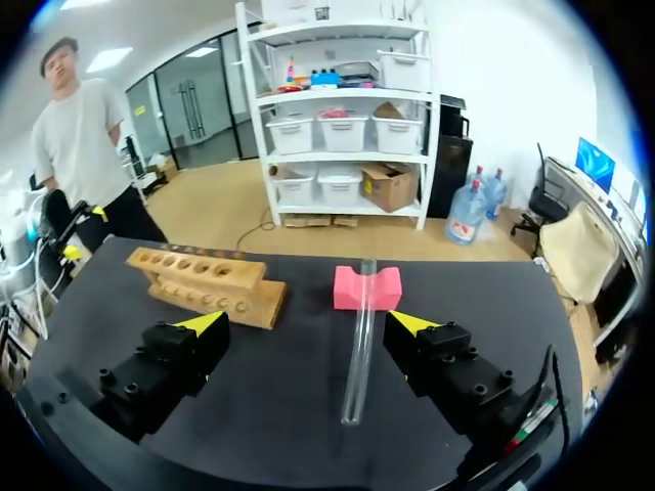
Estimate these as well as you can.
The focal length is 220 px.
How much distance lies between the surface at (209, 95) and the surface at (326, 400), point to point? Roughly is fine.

I'd say 3.9 m.

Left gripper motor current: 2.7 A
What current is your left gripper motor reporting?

My left gripper motor is reporting 2.7 A.

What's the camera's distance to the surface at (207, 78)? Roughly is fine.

Close to 2.4 m.

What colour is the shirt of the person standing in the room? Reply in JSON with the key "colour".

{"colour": "white"}

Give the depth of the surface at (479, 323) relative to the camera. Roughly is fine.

The camera is 0.2 m from the surface at (479, 323).

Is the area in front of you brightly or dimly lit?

The area is brightly lit.

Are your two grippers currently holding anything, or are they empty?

Both grippers appear to be empty.

